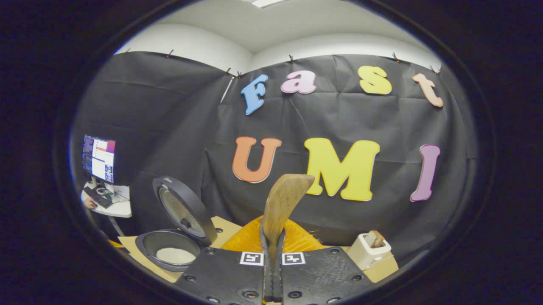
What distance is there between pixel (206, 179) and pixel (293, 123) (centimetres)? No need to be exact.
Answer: 76 centimetres.
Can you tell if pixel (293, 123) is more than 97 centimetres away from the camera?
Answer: No.
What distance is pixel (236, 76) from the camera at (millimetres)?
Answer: 1004 millimetres.
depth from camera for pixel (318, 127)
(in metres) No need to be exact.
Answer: 0.64 metres.
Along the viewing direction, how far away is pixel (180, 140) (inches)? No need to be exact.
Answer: 34 inches.
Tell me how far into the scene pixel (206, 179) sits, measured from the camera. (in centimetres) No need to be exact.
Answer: 98 centimetres.
